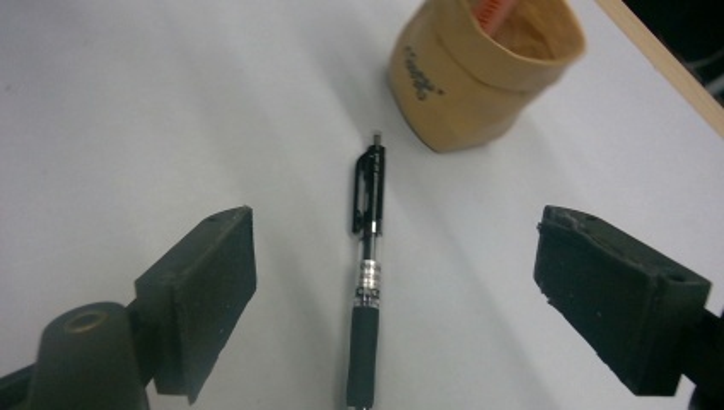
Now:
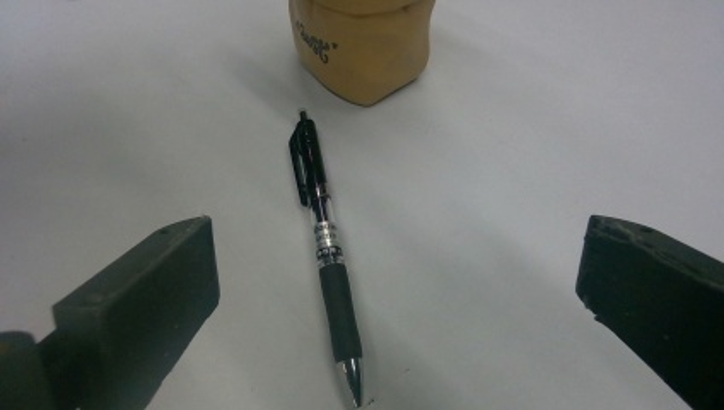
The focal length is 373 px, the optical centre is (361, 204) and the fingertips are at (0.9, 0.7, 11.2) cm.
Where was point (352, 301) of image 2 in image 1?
[376, 347]
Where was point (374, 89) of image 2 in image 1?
[451, 141]
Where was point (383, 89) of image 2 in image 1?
[458, 143]
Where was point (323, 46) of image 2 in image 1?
[427, 86]
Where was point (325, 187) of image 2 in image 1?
[380, 223]
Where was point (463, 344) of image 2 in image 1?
out of view
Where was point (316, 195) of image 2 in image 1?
[370, 230]
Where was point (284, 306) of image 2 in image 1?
[309, 329]
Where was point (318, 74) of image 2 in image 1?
[403, 103]
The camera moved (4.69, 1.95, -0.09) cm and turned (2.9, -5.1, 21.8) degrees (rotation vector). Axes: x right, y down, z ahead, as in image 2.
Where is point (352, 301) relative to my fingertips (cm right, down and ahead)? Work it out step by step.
In image 1: (376, 347)
Lens distortion: small
Corrected for the turn = (376, 347) rotated by (-2.9, 5.1, -21.8) degrees = (467, 348)
Parallax in x = 467 - 352 = 115 px
Pixels from centre = 467 - 361 = 106 px
Depth = (focal length · move right - pixels from centre · move ahead) / parallax = (373 · 4.69 - 106 · (-0.09)) / 115 = (1749.37 - (-9.54)) / 115 = 1758.91 / 115 = 15.3 cm
Right of the camera = (x - centre x) · depth / focal length = (352 - 361) · 15.3 / 373 = -0.4 cm
Down from the camera = (y - centre y) · depth / focal length = (301 - 204) · 15.3 / 373 = 4.0 cm
From the fingertips = (right, down, depth) - fingertips = (-0.4, 4.0, 15.3) - (0.9, 0.7, 11.2) = (-1.3, 3.3, 4.1) cm
Between the fingers? no
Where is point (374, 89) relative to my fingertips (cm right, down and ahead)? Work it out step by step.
In image 1: (451, 141)
Lens distortion: small
Corrected for the turn = (451, 141) rotated by (-2.9, 5.1, -21.8) degrees = (458, 123)
Parallax in x = 458 - 374 = 84 px
Pixels from centre = 458 - 361 = 97 px
Depth = (focal length · move right - pixels from centre · move ahead) / parallax = (373 · 4.69 - 97 · (-0.09)) / 84 = (1749.37 - (-8.73)) / 84 = 1758.1 / 84 = 20.9 cm
Right of the camera = (x - centre x) · depth / focal length = (374 - 361) · 20.9 / 373 = 0.7 cm
Down from the camera = (y - centre y) · depth / focal length = (89 - 204) · 20.9 / 373 = -6.4 cm
From the fingertips = (right, down, depth) - fingertips = (0.7, -6.4, 20.9) - (0.9, 0.7, 11.2) = (-0.2, -7.1, 9.7) cm
Between the fingers? no
